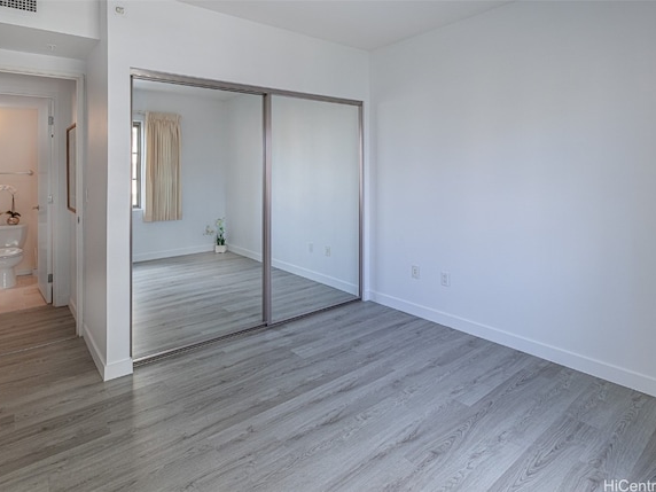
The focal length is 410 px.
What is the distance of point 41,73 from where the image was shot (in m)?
3.20

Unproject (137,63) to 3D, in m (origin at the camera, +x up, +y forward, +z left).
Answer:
(1.23, 2.78, 1.28)

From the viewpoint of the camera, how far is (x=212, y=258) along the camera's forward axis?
3828 millimetres

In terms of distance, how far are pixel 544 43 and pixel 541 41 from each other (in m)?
0.02

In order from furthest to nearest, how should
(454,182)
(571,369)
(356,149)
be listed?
(356,149)
(454,182)
(571,369)

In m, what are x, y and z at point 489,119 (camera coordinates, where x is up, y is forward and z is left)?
(1.02, 3.33, -1.31)

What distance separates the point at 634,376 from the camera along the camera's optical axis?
8.72ft

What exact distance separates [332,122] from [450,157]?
4.21 feet

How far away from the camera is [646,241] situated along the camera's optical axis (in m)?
2.56

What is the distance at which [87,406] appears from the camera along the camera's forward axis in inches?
97.1

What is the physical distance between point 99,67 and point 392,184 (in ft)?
8.80

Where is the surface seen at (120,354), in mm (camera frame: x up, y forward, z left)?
(-748, 2846, 1422)

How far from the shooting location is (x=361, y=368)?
2.96 meters

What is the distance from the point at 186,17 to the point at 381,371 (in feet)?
9.53

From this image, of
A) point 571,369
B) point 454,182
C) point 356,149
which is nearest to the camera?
point 571,369

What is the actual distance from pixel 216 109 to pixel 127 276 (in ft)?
5.28

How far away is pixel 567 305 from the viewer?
2.97 meters

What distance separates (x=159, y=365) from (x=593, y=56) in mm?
3671

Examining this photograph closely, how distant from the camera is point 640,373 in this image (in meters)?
2.64

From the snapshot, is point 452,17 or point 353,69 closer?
point 452,17

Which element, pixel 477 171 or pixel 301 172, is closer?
pixel 477 171

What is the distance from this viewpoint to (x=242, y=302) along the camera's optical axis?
3.90 meters
